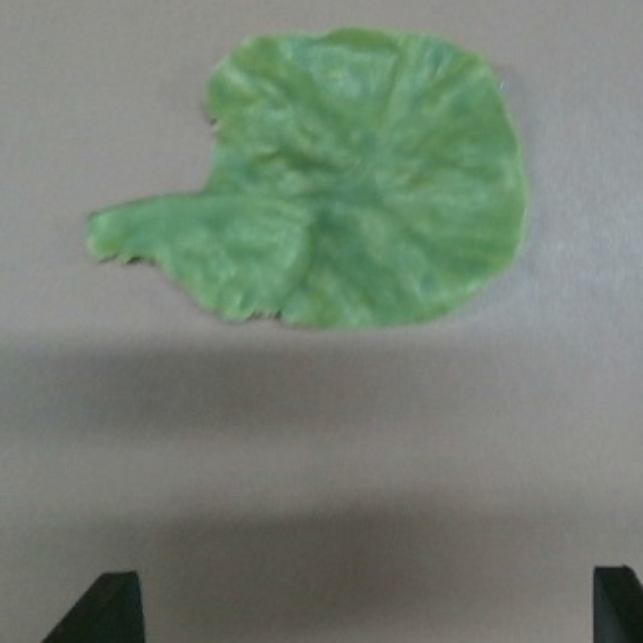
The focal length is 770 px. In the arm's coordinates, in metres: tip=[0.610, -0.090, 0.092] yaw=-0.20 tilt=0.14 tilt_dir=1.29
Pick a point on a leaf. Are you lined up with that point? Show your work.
Leaf: pixel (361, 204)
Where the gripper would land: (382, 482)
Gap right in the picture ~ -0.007 m
Gap up in the picture ~ 0.095 m
Picture right, in the arm's axes = (cos(yaw), sin(yaw)) = (cos(-0.20), sin(-0.20)) = (0.980, -0.199)
Picture up, in the arm's axes = (-sin(yaw), cos(yaw)) = (0.199, 0.980)
Move = gap right * picture right + gap up * picture up = -0.007 * (0.980, -0.199) + 0.095 * (0.199, 0.980) = (0.012, 0.094) m
New position = tip + move = (0.610, -0.090) + (0.012, 0.094) = (0.622, 0.004) m
Distance to move = sqrt(0.012**2 + 0.094**2) = 0.095 m
Lined up (within 0.02 m)? 0.095 >= 0.02, so no
